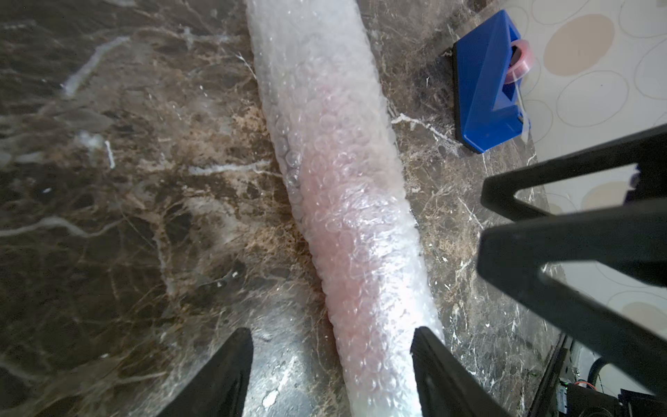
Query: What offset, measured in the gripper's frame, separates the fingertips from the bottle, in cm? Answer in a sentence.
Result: Move the gripper 0 centimetres right, 3 centimetres up and 5 centimetres forward.
